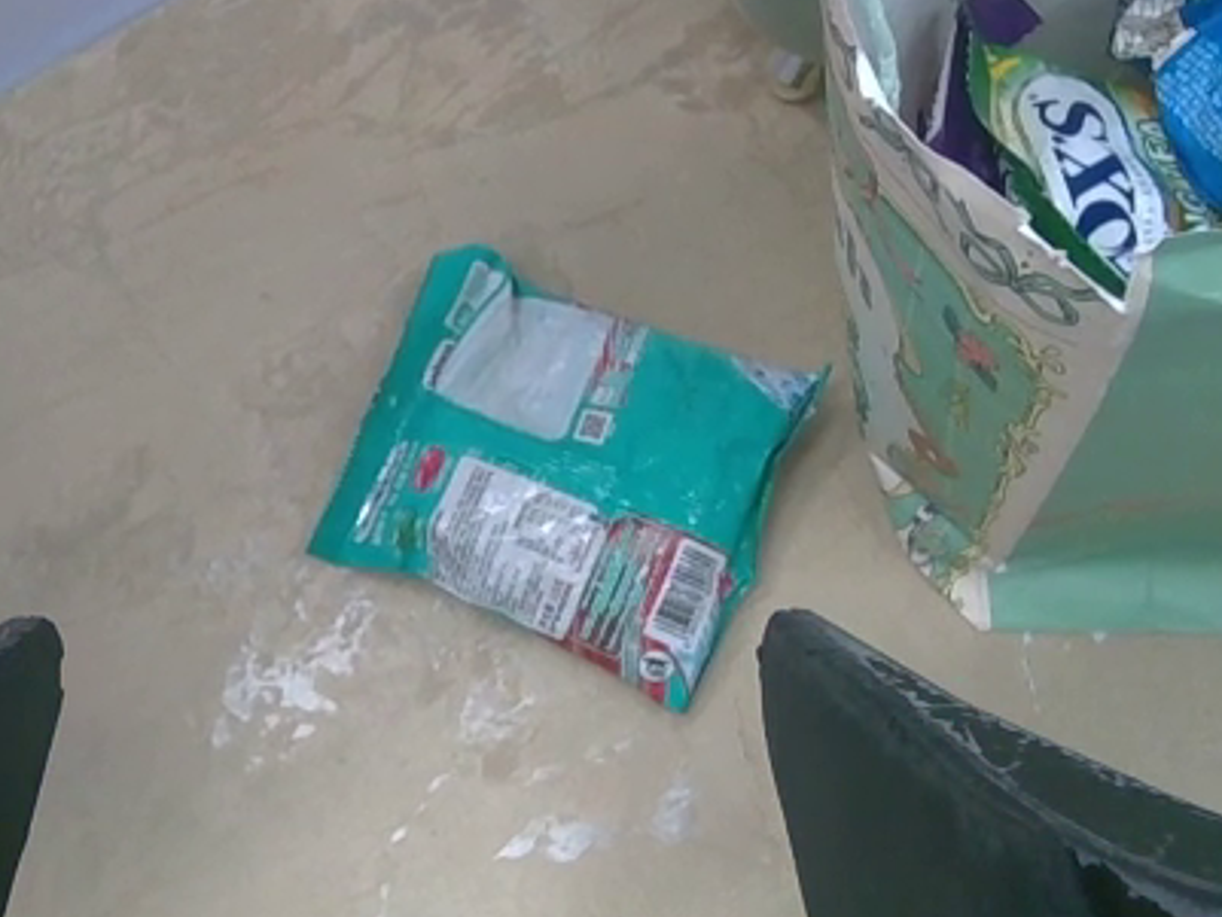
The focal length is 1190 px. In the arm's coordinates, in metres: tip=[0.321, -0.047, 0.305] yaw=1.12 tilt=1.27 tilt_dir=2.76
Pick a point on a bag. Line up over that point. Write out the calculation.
Bag: at (1193, 455)
Where the gripper would land: (616, 858)
Offset right in the picture ≈ 0.149 m
Offset up in the picture ≈ 0.069 m
Picture right, in the arm's axes = (cos(yaw), sin(yaw)) = (cos(1.12), sin(1.12)) = (0.436, 0.900)
Picture up, in the arm's axes = (-sin(yaw), cos(yaw)) = (-0.900, 0.436)
Move = offset right * picture right + offset up * picture up = 0.149 * (0.436, 0.900) + 0.069 * (-0.900, 0.436) = (0.003, 0.164) m
Target = tip + move = (0.321, -0.047) + (0.003, 0.164) = (0.324, 0.117) m
Distance to move = sqrt(0.003^2 + 0.164^2) = 0.164 m
Lined up to begin with (within 0.02 m)? 0.164 >= 0.02, so no
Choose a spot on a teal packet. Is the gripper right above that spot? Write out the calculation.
Teal packet: at (562, 461)
Where the gripper would land: (616, 858)
Offset right in the picture ≈ -0.008 m
Offset up in the picture ≈ 0.129 m
Picture right, in the arm's axes = (cos(yaw), sin(yaw)) = (cos(1.12), sin(1.12)) = (0.436, 0.900)
Picture up, in the arm's axes = (-sin(yaw), cos(yaw)) = (-0.900, 0.436)
Move = offset right * picture right + offset up * picture up = -0.008 * (0.436, 0.900) + 0.129 * (-0.900, 0.436) = (-0.120, 0.049) m
Target = tip + move = (0.321, -0.047) + (-0.120, 0.049) = (0.201, 0.002) m
Distance to move = sqrt((-0.120)^2 + 0.049^2) = 0.130 m
Lined up (within 0.02 m)? 0.130 >= 0.02, so no
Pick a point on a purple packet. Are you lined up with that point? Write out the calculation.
Purple packet: at (994, 13)
Where the gripper would land: (616, 858)
Offset right in the picture ≈ 0.134 m
Offset up in the picture ≈ 0.215 m
Picture right, in the arm's axes = (cos(yaw), sin(yaw)) = (cos(1.12), sin(1.12)) = (0.436, 0.900)
Picture up, in the arm's axes = (-sin(yaw), cos(yaw)) = (-0.900, 0.436)
Move = offset right * picture right + offset up * picture up = 0.134 * (0.436, 0.900) + 0.215 * (-0.900, 0.436) = (-0.135, 0.214) m
Target = tip + move = (0.321, -0.047) + (-0.135, 0.214) = (0.186, 0.167) m
Distance to move = sqrt((-0.135)^2 + 0.214^2) = 0.253 m
Lined up (within 0.02 m)? 0.253 >= 0.02, so no
